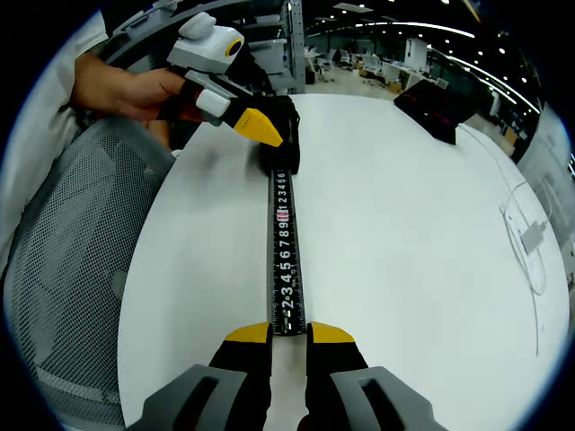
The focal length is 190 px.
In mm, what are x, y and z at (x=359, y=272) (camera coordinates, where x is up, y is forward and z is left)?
(-37, 151, -59)

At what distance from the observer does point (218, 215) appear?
19.4 cm

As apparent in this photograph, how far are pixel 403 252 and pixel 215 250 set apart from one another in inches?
7.08

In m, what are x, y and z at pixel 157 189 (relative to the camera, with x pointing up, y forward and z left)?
(0.065, 0.256, 0.222)

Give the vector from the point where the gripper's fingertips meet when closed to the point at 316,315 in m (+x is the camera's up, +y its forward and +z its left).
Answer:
(-0.005, 0.008, -0.016)

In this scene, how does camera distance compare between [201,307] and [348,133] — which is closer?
[201,307]

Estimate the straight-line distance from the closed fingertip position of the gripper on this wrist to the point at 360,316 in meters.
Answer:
0.051

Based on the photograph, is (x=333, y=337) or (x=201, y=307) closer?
(x=333, y=337)

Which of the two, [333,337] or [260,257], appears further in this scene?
[260,257]

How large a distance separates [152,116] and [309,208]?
249 mm

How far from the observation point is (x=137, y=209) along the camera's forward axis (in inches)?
8.48

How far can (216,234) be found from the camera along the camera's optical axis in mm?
180

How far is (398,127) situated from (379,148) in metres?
0.128

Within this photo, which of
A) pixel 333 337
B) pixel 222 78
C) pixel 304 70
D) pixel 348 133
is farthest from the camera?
pixel 304 70

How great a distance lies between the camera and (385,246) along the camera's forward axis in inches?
6.40

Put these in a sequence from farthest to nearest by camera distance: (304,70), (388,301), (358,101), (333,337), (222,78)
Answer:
(304,70) > (358,101) > (222,78) > (388,301) > (333,337)

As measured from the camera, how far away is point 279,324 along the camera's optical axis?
0.111 m

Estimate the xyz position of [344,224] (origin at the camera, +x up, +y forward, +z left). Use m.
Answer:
(0.004, 0.178, -0.052)

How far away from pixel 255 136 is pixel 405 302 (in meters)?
0.208

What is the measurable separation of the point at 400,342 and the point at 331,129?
31.6cm

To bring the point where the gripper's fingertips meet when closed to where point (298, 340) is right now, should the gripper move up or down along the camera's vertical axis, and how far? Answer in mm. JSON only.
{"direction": "down", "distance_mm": 20}

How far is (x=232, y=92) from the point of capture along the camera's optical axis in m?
0.190

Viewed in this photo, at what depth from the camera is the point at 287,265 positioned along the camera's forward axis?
0.139 metres

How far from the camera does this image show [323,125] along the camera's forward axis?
0.301 meters

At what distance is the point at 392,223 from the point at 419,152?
191 mm

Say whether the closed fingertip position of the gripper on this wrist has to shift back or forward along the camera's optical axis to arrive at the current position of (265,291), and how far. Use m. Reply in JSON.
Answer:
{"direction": "forward", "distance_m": 0.021}

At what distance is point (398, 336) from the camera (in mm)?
116
